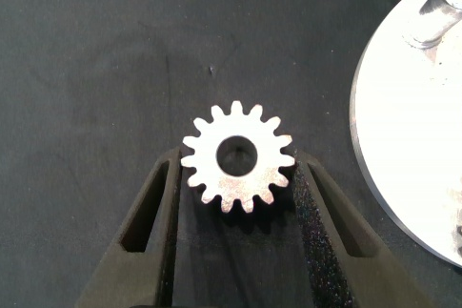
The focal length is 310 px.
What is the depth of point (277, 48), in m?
0.142
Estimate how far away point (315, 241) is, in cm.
9.2
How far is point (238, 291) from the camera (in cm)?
13.3
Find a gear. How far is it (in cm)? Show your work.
Location: (238, 129)
Edges: (185, 156), (291, 156)
Size in the image = 291 - 185 = 106 px
Real size ≈ 4.0 cm
Depth = focal length * real size / size in the image = 310 * 4.0 / 106 = 11.7 cm
